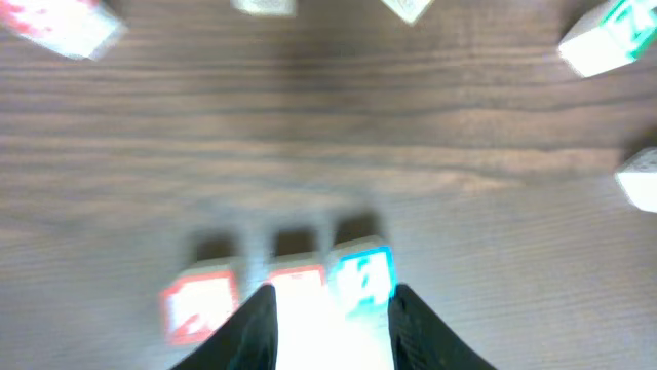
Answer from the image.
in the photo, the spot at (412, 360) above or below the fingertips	below
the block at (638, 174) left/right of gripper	right
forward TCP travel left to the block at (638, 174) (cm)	12.2
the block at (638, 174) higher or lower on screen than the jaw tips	higher
